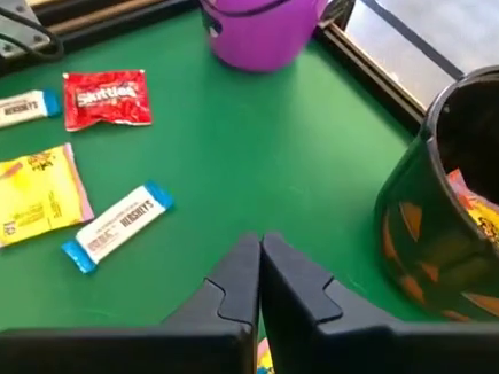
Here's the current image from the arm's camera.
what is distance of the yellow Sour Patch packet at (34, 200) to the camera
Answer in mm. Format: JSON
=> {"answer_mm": 315}
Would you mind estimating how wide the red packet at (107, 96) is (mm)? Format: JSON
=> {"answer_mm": 80}
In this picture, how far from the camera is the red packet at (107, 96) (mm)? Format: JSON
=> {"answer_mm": 375}
